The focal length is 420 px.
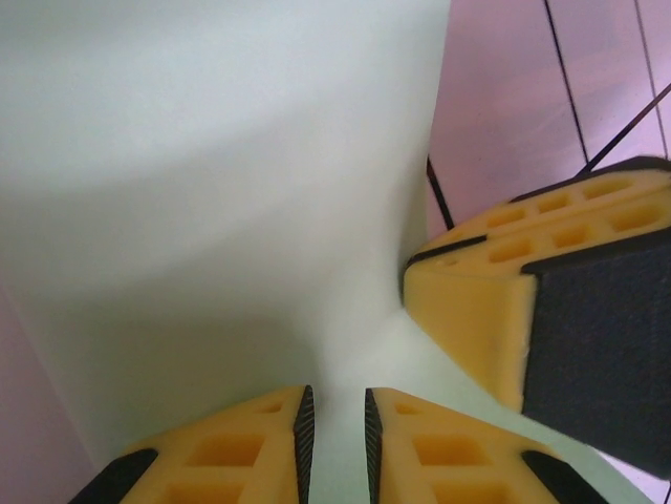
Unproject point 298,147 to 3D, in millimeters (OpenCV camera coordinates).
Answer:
(-8, -25, 98)

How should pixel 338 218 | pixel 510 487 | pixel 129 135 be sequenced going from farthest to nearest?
pixel 338 218, pixel 129 135, pixel 510 487

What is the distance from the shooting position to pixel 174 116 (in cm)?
8.2

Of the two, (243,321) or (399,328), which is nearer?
(243,321)

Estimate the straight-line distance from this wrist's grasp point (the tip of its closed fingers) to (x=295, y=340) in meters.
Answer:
0.018

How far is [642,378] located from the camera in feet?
0.261

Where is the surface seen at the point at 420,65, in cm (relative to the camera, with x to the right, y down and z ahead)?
(2.6, -5.6, 12.3)

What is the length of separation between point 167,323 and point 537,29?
173 mm

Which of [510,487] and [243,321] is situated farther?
[243,321]

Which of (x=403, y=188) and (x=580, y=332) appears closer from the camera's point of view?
(x=580, y=332)

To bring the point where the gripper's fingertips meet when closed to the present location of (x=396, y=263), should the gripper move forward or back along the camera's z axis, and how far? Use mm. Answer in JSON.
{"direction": "forward", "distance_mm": 23}

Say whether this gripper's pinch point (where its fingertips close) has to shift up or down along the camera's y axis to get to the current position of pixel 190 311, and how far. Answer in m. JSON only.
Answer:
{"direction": "up", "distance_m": 0.023}

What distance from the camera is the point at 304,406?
0.274 feet

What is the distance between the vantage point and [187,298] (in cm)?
8.3

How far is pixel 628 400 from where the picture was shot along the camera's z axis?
82 mm

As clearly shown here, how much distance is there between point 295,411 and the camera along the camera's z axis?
7.7cm

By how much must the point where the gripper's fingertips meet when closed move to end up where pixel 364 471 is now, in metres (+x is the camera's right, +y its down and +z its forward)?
(0.007, 0.023, 0.015)

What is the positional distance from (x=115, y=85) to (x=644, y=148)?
26.1cm

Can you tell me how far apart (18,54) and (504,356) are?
0.106m

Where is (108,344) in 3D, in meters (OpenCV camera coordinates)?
(-0.041, 0.016, 0.075)

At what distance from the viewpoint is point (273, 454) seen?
63mm

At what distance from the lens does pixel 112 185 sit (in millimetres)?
75

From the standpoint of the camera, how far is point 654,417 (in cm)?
8.2

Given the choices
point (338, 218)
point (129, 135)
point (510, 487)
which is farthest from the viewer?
point (338, 218)

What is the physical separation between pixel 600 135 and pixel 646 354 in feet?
0.505

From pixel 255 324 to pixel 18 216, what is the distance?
0.047 m

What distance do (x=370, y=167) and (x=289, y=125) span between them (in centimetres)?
2.6
